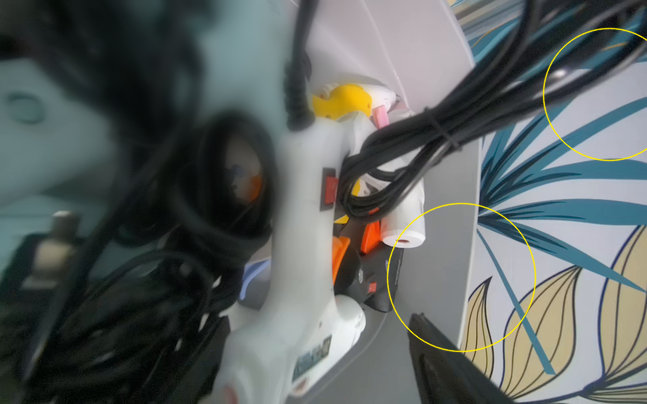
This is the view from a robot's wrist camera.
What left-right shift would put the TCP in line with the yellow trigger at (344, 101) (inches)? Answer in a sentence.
For the fingers to line up with the yellow trigger at (344, 101), the hand should shift 0.8 in right.
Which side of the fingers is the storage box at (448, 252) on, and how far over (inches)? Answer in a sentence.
Laterally, the storage box at (448, 252) lies away from the gripper tips by 5.7 in right.
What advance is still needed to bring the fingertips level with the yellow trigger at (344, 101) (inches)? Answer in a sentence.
Moving straight along its axis, the tool tip reaches the level of the yellow trigger at (344, 101) after 5.2 in.
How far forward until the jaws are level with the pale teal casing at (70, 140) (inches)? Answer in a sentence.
Ignoring sideways offset, the pale teal casing at (70, 140) is ahead of the fingertips along the gripper's pointing direction by 0.5 in.
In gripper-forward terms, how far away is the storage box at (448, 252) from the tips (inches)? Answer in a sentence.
Along the tool axis, the storage box at (448, 252) sits beyond the tool tip by 5.5 in.
